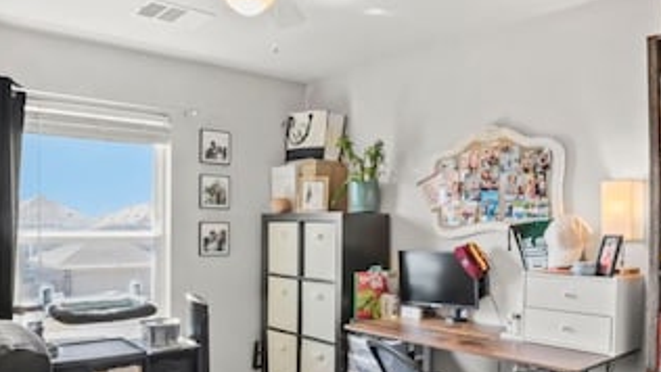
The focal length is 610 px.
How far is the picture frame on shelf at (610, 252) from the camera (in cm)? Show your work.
Opposite edges: (613, 234), (605, 276)
True size ~ 18.2 cm
Size in the image = sqrt((613 - 605)**2 + (276 - 234)**2) = 43 px
Distance from the camera = focal length * true size / size in the image = 610 * 18.2 / 43 = 258.2 cm
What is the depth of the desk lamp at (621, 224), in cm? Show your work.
Opposite edges: (622, 178), (622, 268)
True size ~ 38.6 cm
Size in the image = 268 - 178 = 90 px
Distance from the camera = focal length * true size / size in the image = 610 * 38.6 / 90 = 261.6 cm
